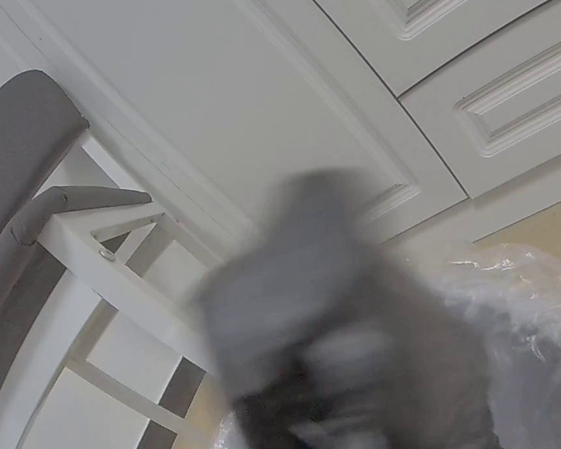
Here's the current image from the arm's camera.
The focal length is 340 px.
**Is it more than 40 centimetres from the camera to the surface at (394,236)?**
yes

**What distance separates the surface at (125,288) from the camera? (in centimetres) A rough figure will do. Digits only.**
27

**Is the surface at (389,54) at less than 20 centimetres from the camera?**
no

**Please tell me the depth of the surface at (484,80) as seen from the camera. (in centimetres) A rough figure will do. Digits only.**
34

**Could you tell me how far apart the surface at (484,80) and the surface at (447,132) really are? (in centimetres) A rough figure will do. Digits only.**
8

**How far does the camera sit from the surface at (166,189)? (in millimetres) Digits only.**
666

